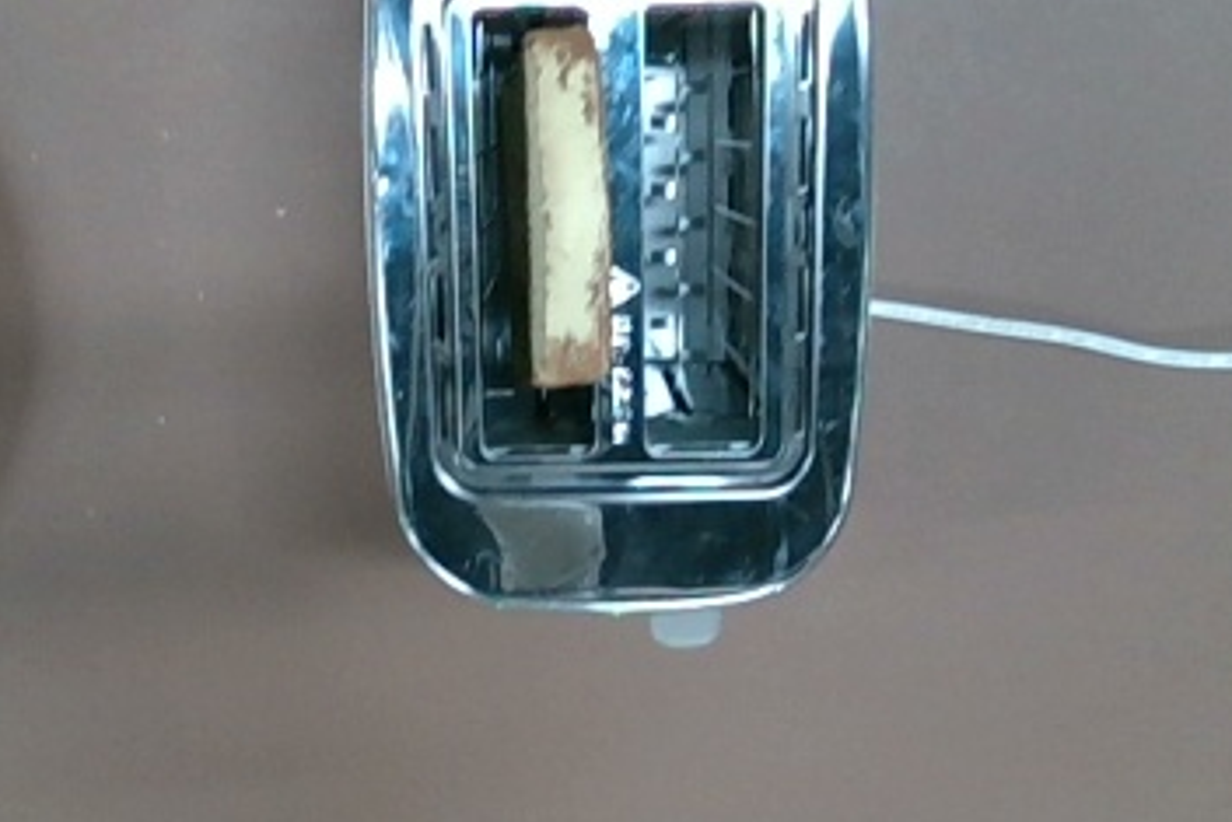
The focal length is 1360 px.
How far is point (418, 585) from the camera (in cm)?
63.0
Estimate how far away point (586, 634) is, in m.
0.63
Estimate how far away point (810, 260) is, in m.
0.42
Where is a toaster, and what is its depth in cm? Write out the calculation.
Location: (617, 204)
Endpoints: (365, 219), (868, 199)
Span in the image = √((868 − 365)² + (219 − 199)²) = 503 px
True span ≈ 15.5 cm
Depth = focal length × true span / span in the image = 1360 × 15.5 / 503 = 41.9 cm
